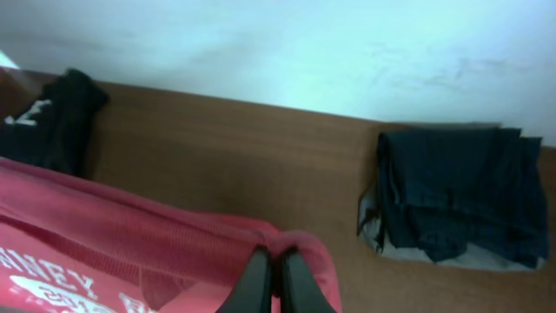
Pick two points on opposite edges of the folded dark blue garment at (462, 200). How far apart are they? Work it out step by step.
Physical size: about 22.8 cm
Opposite edges: (461, 129), (463, 252)
Apparent size = sqrt((463 - 461)^2 + (252 - 129)^2) = 123 px
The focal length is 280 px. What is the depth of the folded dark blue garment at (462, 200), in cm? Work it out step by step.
Depth = focal length * physical size / apparent size = 280 * 22.8 / 123 = 51.9 cm
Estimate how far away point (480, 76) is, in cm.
49.1
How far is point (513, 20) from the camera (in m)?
0.402
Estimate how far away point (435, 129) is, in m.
0.551
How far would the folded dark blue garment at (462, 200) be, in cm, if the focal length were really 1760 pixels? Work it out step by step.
Depth = focal length * physical size / apparent size = 1760 * 22.8 / 123 = 326.2 cm
